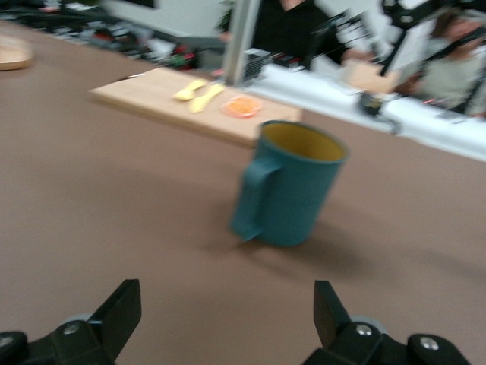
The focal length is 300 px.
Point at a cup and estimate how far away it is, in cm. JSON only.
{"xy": [289, 176], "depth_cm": 24.1}
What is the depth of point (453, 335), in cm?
23.8
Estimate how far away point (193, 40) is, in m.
0.870
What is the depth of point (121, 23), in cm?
82.6
